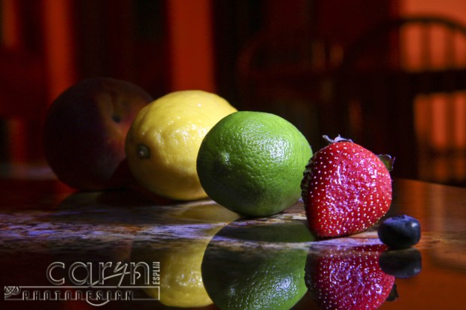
Prompt: How far from the peach at (92, 133) is the spot at (204, 100)? In inches, please. Use a full sentence.
Response: Measured in 3D, the distance from the spot at (204, 100) to the peach at (92, 133) is 2.8 inches.

Prompt: What's the range from the camera to the spot at (340, 197)? In inches, please. Use a full sentence.
Response: The distance between the lens and the spot at (340, 197) is 16.6 inches.

Prompt: Is the strawberry at (345, 188) nearer the camera than the yellow lemon at (173, 142), or is it the reverse? Use a full sentence.
Response: Looking at the strawberry at (345, 188) and the yellow lemon at (173, 142), the camera sits closer to the strawberry.

Prompt: Where along the depth axis is the peach, counting from the camera? In inches, please. Use a full sentence.
Response: The picture puts the peach at a depth of 22.6 inches.

Prompt: Please tell me the depth of the blueberry as seen from the camera. In inches, please. Use a full sentence.
Response: The distance from the camera to the blueberry is 15.3 inches.

Prompt: How far into the scene is the spot at (240, 207), counting from the camera? In inches, please. Use a full sentence.
Response: From the lens, the spot at (240, 207) is about 18.4 inches away.

Prompt: Which is closer to the camera if you compare the spot at (352, 172) and the spot at (204, 100)? Use a full sentence.
Response: Of the spot at (352, 172) and the spot at (204, 100), nearest the camera position is the spot at (352, 172).

